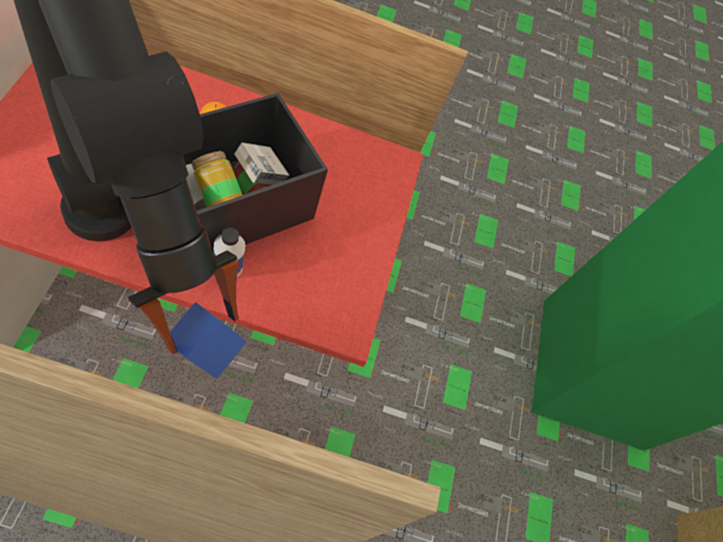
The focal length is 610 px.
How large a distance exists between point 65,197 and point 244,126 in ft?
1.19

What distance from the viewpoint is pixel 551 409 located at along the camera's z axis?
6.581 ft

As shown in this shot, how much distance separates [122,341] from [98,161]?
4.718ft

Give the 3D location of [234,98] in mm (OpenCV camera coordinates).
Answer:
(-288, -391, 1386)

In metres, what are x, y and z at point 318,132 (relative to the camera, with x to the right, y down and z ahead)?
(-0.098, -0.317, 1.395)

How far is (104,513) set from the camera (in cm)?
129.5

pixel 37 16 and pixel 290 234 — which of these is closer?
pixel 37 16

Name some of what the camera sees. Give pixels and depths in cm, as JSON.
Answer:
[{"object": "block", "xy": [206, 341], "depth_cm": 71.6}, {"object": "box", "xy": [260, 163], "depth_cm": 116.1}, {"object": "jar", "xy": [215, 178], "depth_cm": 112.1}]

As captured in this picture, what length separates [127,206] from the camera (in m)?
0.63

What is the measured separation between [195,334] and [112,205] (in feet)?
1.69

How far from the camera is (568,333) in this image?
2.00 m

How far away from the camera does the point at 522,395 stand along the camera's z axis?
6.876ft

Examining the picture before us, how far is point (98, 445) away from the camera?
626mm

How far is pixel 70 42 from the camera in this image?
55.3 centimetres

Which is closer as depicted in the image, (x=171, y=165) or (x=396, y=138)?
(x=171, y=165)

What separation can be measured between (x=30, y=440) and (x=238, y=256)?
481 mm

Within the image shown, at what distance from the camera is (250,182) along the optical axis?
47.51 inches
